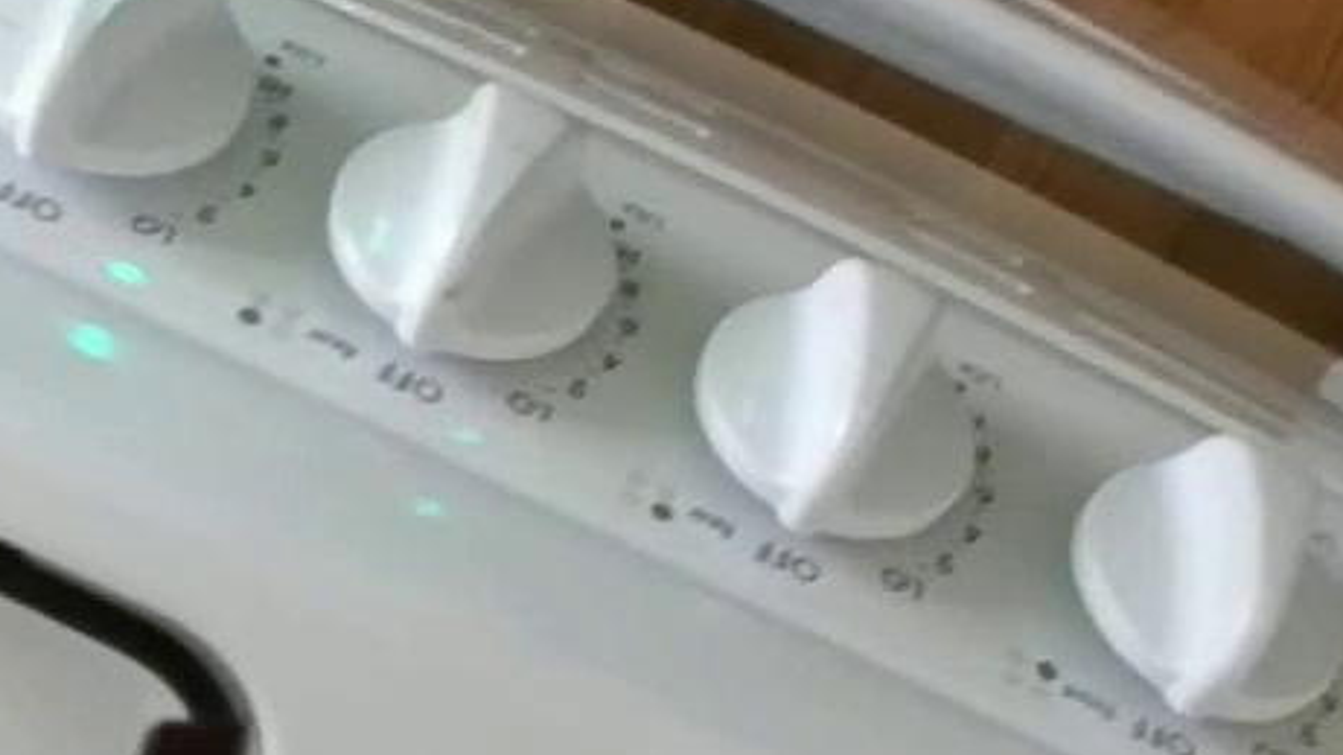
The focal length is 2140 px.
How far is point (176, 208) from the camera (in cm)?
36.6
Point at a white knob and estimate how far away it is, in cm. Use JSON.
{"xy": [103, 56], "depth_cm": 34.8}
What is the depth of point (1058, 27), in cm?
43.8
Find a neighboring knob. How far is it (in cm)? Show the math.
Position in the image: (464, 223)
Edge pixels: (421, 124), (528, 357)
Span in pixels = √((528 − 421)² + (357 − 124)²) = 256 px
Real span ≈ 4.5 cm
Distance = focal length × real span ÷ span in pixels = 2140 × 4.5 ÷ 256 = 37.6 cm
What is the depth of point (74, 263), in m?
0.35
